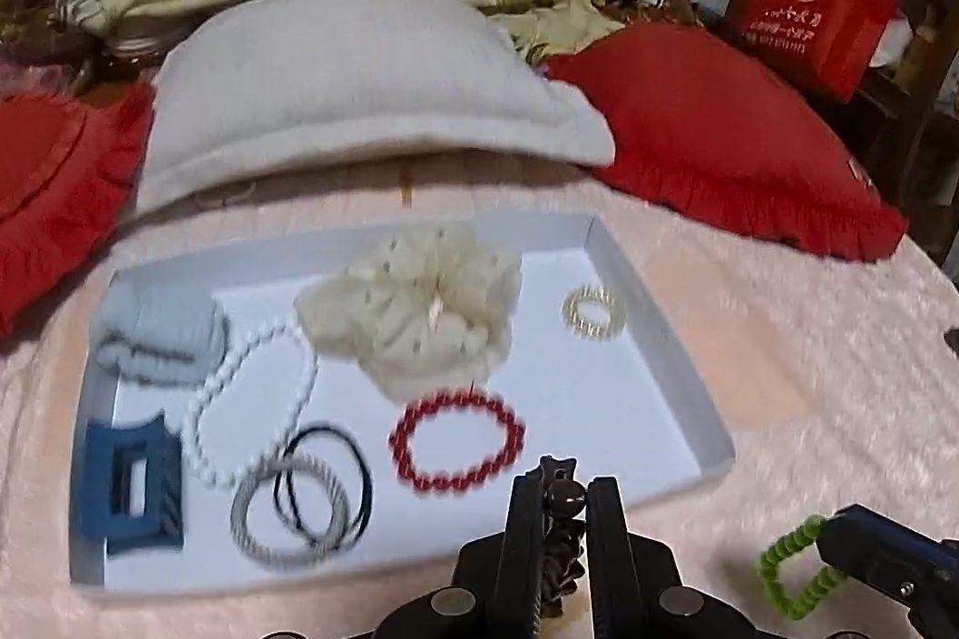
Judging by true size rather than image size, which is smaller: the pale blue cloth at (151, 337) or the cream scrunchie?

The pale blue cloth.

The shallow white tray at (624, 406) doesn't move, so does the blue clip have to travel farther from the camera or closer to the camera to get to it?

Farther.

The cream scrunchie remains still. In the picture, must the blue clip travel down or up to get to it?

Up.

